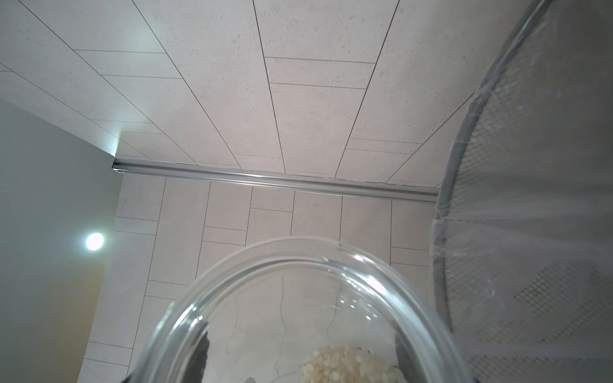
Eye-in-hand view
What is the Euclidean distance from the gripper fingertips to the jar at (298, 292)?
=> Around 1.3cm.
